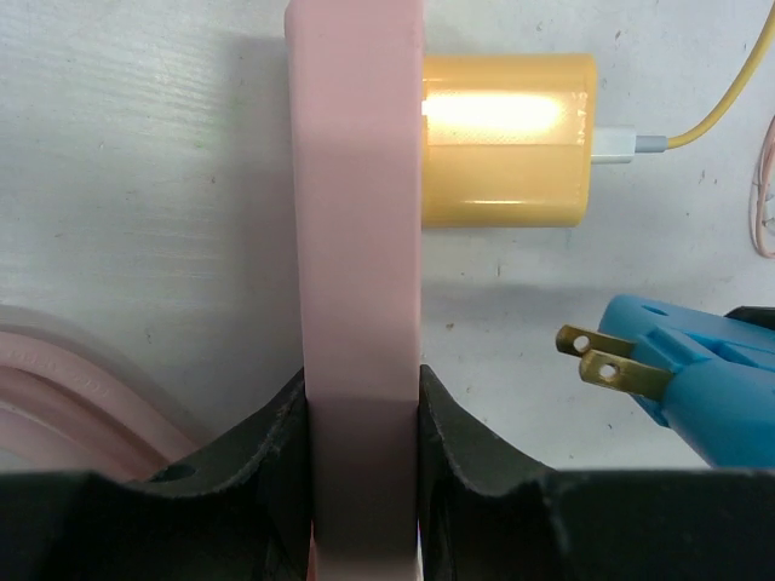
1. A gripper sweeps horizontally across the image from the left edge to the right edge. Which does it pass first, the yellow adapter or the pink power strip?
the pink power strip
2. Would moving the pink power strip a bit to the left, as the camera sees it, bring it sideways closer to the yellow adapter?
no
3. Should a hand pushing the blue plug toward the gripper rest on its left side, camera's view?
no
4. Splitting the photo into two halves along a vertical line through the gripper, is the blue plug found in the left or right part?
right
